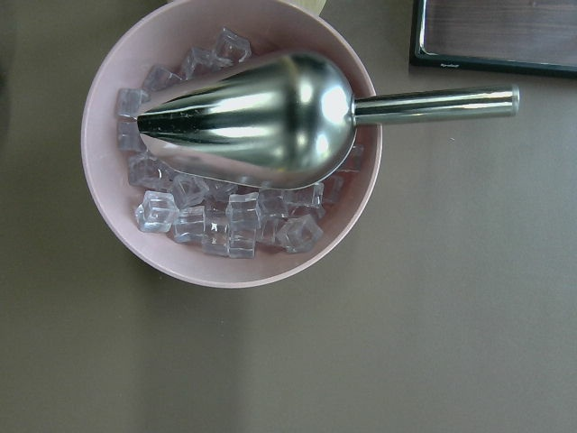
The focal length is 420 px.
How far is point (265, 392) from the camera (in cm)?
36.8
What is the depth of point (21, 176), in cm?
37.5
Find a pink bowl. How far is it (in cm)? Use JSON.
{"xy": [273, 24], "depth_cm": 29.9}
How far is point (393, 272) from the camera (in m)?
0.37
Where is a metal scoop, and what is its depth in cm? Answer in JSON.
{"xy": [271, 122], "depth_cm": 26.4}
